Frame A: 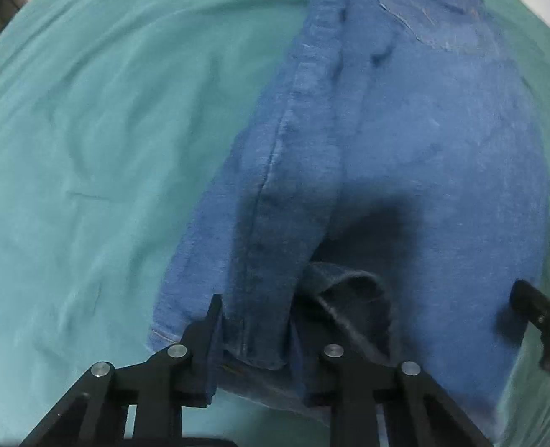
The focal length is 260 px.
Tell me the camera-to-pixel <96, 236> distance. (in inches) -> 5.0
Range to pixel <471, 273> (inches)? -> 4.4
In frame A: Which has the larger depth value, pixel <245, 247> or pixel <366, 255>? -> pixel <366, 255>
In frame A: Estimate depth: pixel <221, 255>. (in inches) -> 4.4
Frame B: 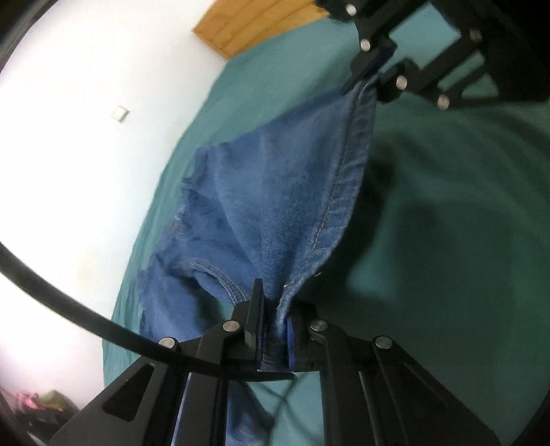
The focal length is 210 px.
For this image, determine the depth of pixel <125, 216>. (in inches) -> 40.3
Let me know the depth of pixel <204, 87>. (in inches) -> 48.2
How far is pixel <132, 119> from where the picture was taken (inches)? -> 38.1
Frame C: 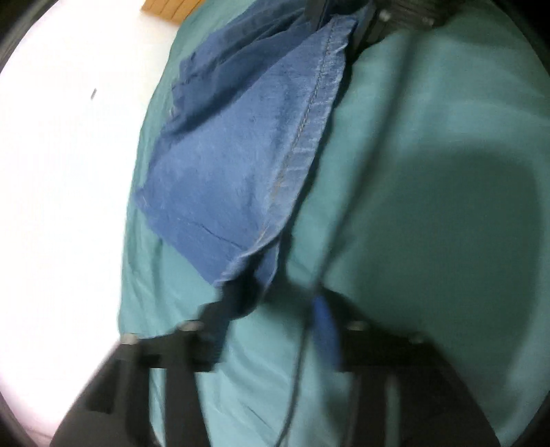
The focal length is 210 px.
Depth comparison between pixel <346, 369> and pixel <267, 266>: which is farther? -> pixel <267, 266>
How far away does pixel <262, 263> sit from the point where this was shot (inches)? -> 5.2
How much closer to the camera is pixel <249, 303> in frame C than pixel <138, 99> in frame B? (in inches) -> 33.1
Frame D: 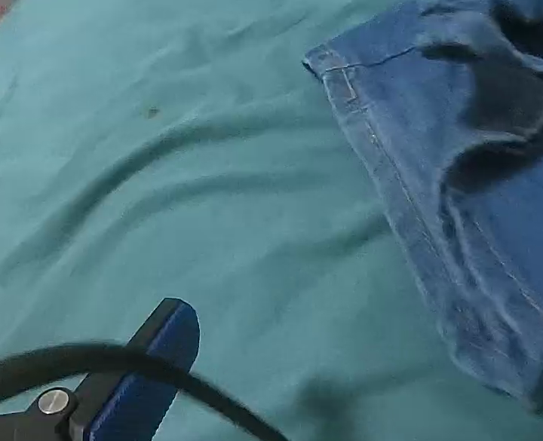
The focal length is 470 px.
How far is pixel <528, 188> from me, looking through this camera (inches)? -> 6.1
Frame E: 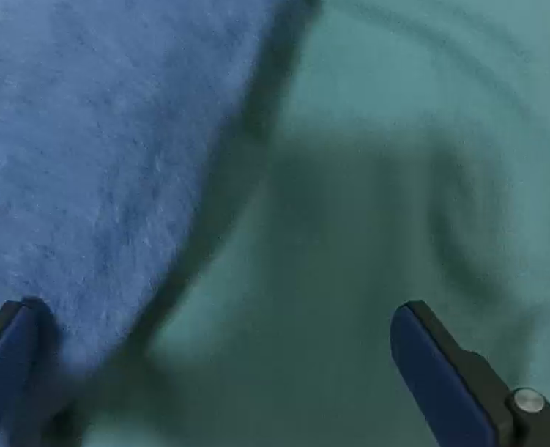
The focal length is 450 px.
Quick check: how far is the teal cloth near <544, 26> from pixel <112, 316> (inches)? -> 8.8
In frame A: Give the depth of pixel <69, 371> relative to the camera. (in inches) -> 4.3
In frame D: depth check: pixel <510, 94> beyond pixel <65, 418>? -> yes
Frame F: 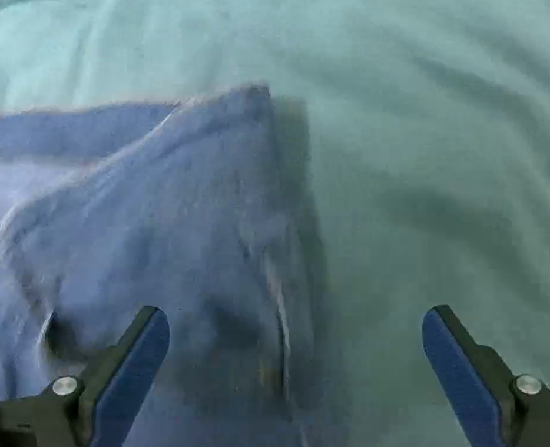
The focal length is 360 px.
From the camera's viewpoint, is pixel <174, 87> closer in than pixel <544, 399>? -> no
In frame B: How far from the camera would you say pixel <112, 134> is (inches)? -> 35.3
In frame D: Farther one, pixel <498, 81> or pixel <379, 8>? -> pixel <379, 8>
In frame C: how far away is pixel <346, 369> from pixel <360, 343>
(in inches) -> 0.5
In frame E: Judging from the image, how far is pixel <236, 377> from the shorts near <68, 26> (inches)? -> 4.9
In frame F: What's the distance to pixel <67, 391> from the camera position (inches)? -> 2.8
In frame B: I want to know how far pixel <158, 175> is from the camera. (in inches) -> 44.6
